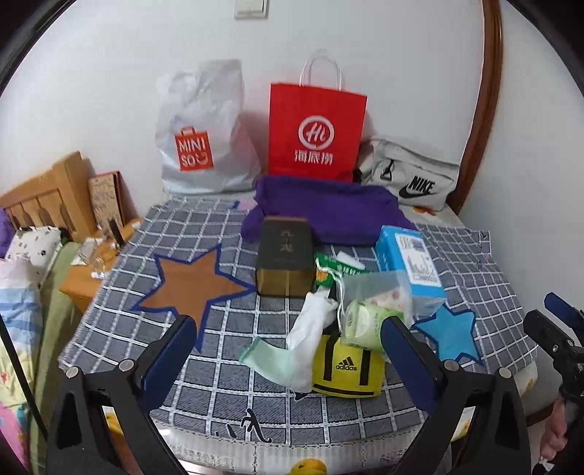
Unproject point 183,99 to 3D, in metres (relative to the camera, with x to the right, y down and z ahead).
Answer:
(-0.213, -0.311, 0.338)

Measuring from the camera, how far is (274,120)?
465 mm

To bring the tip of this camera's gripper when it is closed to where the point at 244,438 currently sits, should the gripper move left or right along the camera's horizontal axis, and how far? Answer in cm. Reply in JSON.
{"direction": "left", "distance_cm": 4.7}

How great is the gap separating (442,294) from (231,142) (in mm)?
485

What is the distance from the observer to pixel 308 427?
0.20 m

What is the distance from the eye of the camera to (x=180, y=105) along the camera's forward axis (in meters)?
0.35

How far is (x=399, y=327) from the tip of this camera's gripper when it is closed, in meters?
0.07

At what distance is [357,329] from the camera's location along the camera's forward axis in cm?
24.2

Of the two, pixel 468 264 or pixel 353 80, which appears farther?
pixel 353 80

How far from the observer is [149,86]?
0.43 meters

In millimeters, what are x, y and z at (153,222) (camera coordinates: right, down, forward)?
(-296, -70, 427)

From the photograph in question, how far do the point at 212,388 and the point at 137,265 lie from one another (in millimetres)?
252

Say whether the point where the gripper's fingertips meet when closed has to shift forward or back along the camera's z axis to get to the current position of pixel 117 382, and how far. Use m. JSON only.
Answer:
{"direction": "back", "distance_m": 0.079}

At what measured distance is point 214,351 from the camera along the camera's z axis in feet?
0.84

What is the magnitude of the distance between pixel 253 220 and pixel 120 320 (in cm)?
28.4

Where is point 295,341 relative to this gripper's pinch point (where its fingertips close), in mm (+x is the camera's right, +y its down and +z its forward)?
(8, 66, 115)

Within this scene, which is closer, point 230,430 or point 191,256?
point 230,430

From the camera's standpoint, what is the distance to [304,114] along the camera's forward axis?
450 millimetres

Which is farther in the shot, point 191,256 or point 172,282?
point 191,256

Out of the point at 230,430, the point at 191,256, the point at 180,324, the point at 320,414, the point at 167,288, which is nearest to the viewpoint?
the point at 180,324

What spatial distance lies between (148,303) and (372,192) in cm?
56.8

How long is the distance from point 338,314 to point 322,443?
166 millimetres

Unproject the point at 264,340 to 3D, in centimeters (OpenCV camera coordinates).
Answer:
(-3.1, 11.2, 27.5)

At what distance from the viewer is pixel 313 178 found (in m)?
0.56

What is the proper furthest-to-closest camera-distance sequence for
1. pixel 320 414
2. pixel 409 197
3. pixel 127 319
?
pixel 409 197 → pixel 127 319 → pixel 320 414

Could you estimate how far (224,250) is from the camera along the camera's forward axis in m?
0.38

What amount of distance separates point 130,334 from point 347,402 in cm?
30.1
